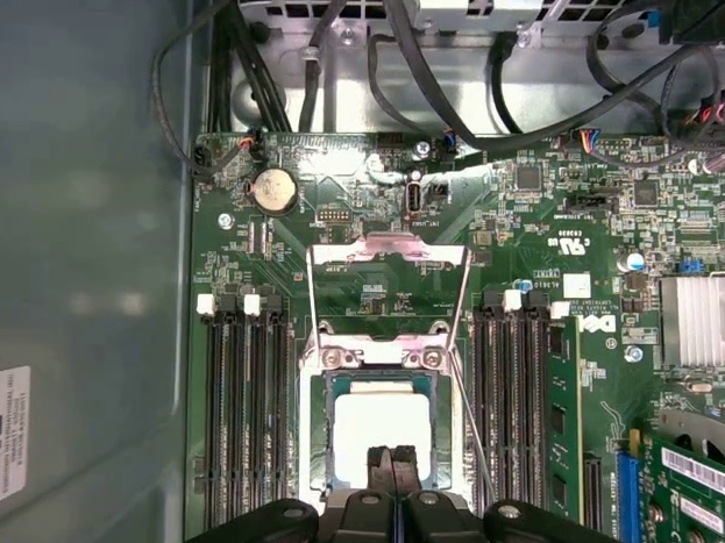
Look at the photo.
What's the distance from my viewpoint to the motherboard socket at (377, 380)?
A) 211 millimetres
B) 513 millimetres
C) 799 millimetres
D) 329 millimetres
A) 211 millimetres
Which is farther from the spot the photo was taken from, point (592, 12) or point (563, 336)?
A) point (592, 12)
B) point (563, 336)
A) point (592, 12)
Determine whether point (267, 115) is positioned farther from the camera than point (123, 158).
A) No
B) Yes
B) Yes
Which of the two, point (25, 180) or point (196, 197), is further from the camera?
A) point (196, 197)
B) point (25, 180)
A) point (196, 197)
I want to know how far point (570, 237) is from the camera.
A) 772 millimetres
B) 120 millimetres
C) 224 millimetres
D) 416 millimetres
C) 224 millimetres
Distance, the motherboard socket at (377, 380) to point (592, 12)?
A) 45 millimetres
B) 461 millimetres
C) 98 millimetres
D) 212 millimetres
D) 212 millimetres
